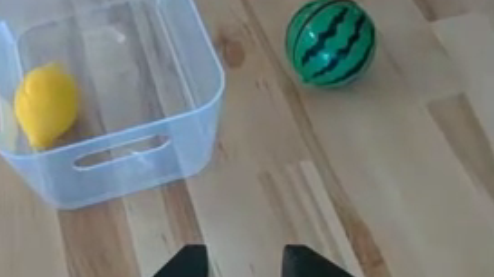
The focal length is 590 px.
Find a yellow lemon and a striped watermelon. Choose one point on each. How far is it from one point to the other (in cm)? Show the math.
Yellow lemon: at (42, 104), depth ≈ 39.1 cm
Striped watermelon: at (332, 29), depth ≈ 39.5 cm
Offset across the image ≈ 20.0 cm
Depth offset = 39.5 − 39.1 = 0.4 cm
Straight-line distance = √(offset across the image² + depth offset²) = √(20.0² + 0.4²) = 20.0 cm
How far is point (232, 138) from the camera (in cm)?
41.5
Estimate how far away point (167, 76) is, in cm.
44.5
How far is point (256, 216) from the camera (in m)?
0.385
